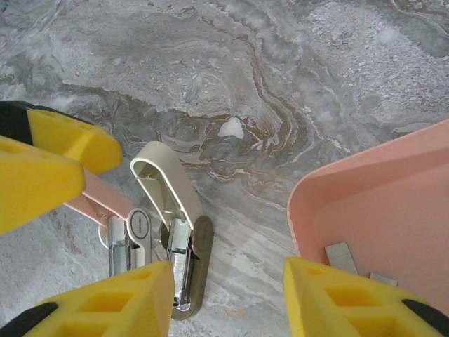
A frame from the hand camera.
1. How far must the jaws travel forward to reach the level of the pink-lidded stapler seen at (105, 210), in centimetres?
9.5 centimetres
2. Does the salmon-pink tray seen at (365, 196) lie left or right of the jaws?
right
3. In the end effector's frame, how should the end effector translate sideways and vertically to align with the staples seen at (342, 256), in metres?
0.062 metres to the right and 0.034 metres down
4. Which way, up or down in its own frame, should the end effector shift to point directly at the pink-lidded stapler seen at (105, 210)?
down
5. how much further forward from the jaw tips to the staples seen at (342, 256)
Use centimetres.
4.3 centimetres
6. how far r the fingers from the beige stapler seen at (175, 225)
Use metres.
0.091 metres
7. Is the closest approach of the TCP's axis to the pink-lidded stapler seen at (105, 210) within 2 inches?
no
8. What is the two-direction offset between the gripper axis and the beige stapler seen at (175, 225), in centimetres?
3.3 centimetres to the left and 3.7 centimetres down
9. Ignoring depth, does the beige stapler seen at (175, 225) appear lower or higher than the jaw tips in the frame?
higher
